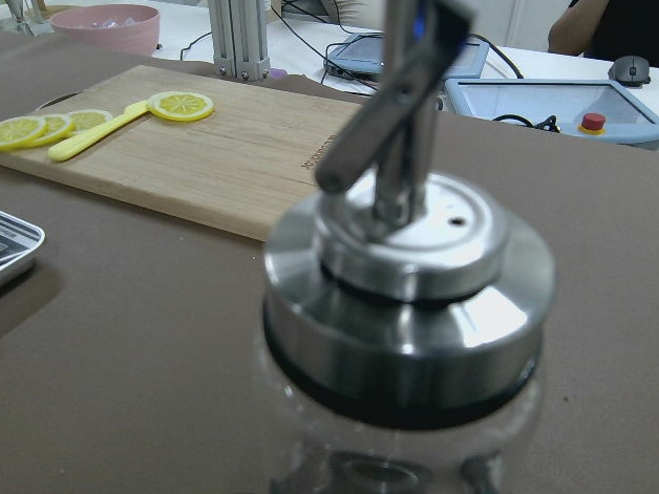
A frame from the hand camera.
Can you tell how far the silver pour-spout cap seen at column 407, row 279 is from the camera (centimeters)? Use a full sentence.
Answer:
The estimated depth of the silver pour-spout cap seen at column 407, row 279 from the camera is 14 cm.
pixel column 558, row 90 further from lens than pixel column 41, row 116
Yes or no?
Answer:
yes
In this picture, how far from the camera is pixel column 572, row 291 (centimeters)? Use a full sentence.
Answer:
From the lens, pixel column 572, row 291 is about 32 cm away.
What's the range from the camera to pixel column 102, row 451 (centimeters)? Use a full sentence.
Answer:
The z-distance from the camera to pixel column 102, row 451 is 23 cm.
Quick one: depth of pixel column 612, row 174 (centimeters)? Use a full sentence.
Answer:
The picture puts pixel column 612, row 174 at a depth of 44 cm.
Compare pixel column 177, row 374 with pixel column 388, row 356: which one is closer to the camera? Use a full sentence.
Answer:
Comparing pixel column 177, row 374 with pixel column 388, row 356, the nearer to the camera is pixel column 388, row 356.
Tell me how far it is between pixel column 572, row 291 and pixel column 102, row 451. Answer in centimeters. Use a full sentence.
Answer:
A straight line from pixel column 572, row 291 to pixel column 102, row 451 would be 29 cm long.
